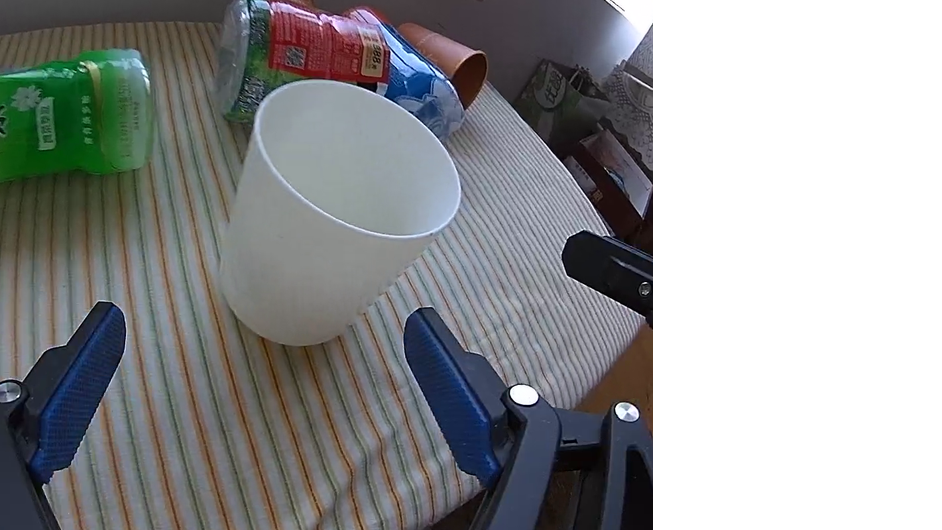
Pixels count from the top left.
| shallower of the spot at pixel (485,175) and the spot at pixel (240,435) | the spot at pixel (240,435) |
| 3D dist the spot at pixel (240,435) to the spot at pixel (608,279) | 6.1 inches |
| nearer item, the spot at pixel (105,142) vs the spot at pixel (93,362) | the spot at pixel (93,362) |
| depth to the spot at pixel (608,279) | 4.9 inches |
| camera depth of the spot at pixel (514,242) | 11.3 inches |
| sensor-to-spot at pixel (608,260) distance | 4.9 inches |
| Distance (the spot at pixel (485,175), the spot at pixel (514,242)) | 2.7 inches |
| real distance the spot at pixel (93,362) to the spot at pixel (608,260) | 6.5 inches |
